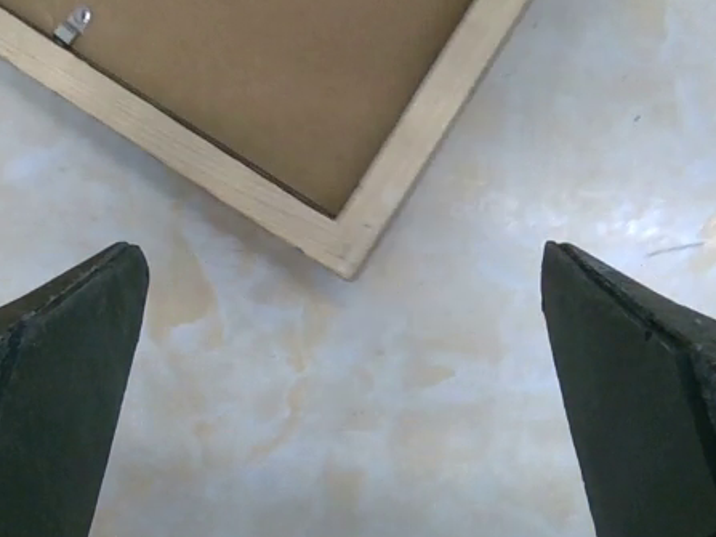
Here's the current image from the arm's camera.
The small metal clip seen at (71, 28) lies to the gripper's left.
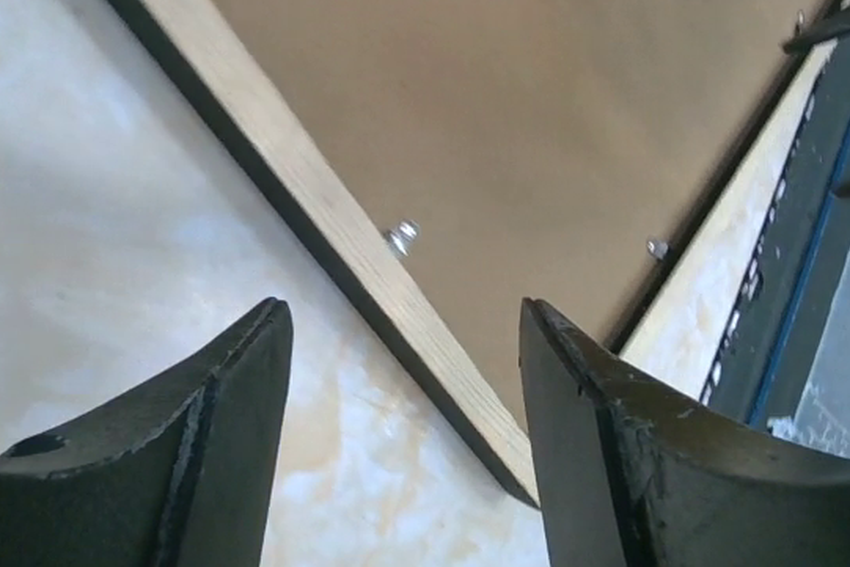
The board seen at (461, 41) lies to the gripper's right.
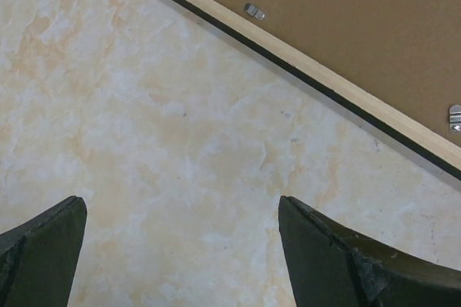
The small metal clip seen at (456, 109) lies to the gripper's right.
